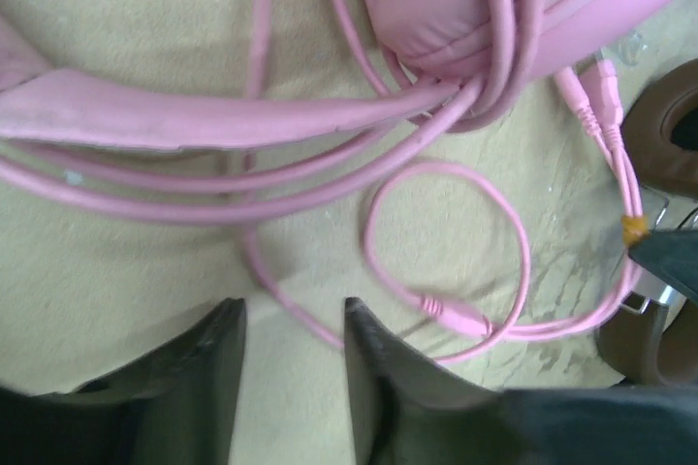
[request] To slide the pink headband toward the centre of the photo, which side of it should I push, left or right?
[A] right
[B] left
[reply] [A]
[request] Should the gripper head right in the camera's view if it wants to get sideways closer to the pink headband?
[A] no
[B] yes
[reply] [B]
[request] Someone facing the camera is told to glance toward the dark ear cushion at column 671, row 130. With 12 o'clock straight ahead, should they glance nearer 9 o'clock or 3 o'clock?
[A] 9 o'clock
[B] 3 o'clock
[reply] [A]
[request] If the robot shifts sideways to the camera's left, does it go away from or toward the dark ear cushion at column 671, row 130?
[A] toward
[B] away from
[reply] [B]
